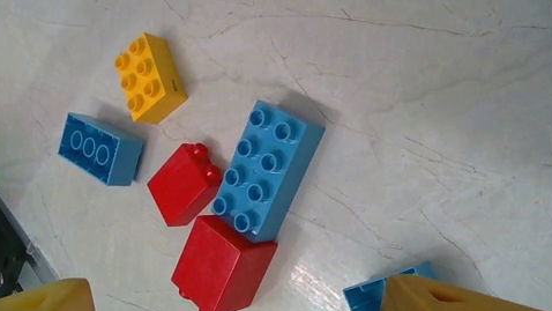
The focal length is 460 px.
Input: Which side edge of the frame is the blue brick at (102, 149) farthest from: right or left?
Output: Right
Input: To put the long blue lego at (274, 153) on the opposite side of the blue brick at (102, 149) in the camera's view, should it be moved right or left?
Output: Left
